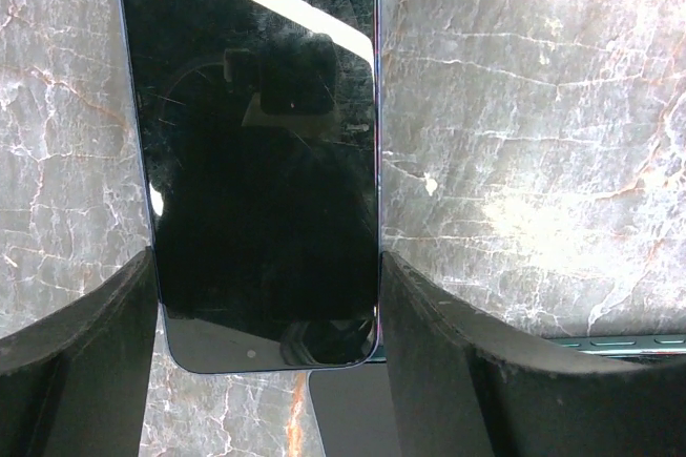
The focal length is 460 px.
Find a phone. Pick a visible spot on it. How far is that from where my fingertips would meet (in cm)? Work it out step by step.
Where the fingertips would meet: pixel (279, 263), depth ≈ 14.9 cm
Phone: pixel (251, 25), depth ≈ 12.5 cm
Ahead = object depth − fingertip depth = 12.5 − 14.9 = -2.4 cm
Right of the fingertips ≈ -0.7 cm
Down from the fingertips ≈ -6.8 cm
Distance = √(ahead² + right² + down²) = √((-2.4)² + (-0.7)² + (-6.8)²) = 7.2 cm
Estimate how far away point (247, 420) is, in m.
0.189
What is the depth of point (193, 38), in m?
0.126
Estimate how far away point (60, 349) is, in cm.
7.3
